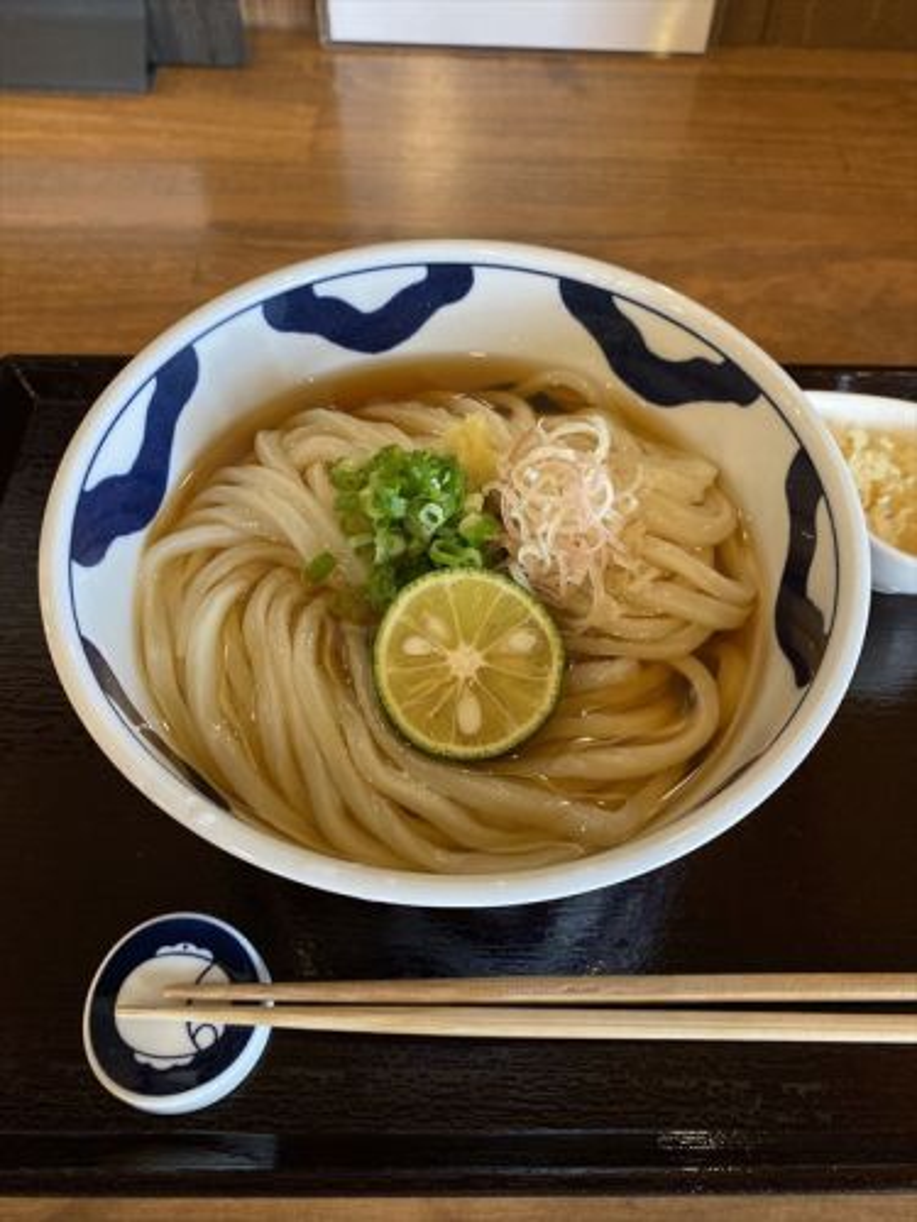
The z-distance from the camera to the sudachi citrus slice at (468, 663) is 44 cm.
From the viewpoint of this photo, the green garnish at (412, 519) is 45 cm away.
Comparing the white rim of bowl at (399, 878) with the bowl of udon at (451, 578), the nearer to the camera is the white rim of bowl.
The camera sees point (69, 1025) at a depth of 41 cm.
The depth of point (813, 470) is 43 cm.
The estimated depth of point (311, 656) from the camera is 46 cm.
The z-distance from the camera to point (656, 709) is 46 cm.
